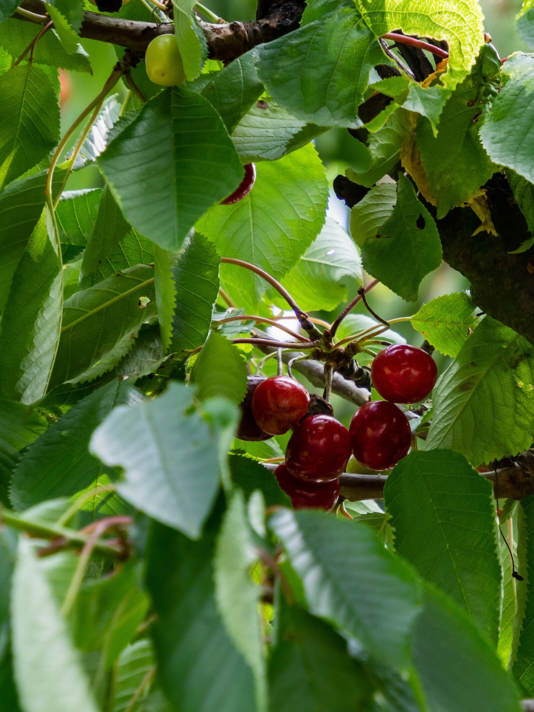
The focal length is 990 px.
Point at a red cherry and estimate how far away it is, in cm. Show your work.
Pixel: (379, 435)
Endpoints: (377, 401), (382, 469)
Size in pixels = sqrt((382 - 377)**2 + (469 - 401)**2) = 68 px
Actual size ~ 2.3 cm
Distance from the camera = focal length * actual size / size in pixels = 990 * 2.3 / 68 = 33.5 cm
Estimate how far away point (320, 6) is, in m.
0.285
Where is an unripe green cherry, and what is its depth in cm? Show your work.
Pixel: (164, 61)
Endpoints: (159, 35), (169, 86)
Size in pixels = sqrt((169 - 159)**2 + (86 - 35)**2) = 52 px
Actual size ~ 1.5 cm
Distance from the camera = focal length * actual size / size in pixels = 990 * 1.5 / 52 = 28.6 cm
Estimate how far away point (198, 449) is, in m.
0.196
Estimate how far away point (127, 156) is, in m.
0.270
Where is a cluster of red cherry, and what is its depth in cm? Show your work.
Pixel: (327, 432)
Endpoints: (243, 439), (435, 382)
Size in pixels = sqrt((435 - 243)**2 + (439 - 382)**2) = 200 px
Actual size ~ 6.5 cm
Distance from the camera = focal length * actual size / size in pixels = 990 * 6.5 / 200 = 32.2 cm
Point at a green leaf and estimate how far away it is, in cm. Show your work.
Pixel: (448, 531)
Endpoints: (414, 453), (496, 644)
Size in pixels = sqrt((496 - 414)**2 + (644 - 453)**2) = 208 px
Actual size ~ 6.1 cm
Distance from the camera = focal length * actual size / size in pixels = 990 * 6.1 / 208 = 29.0 cm
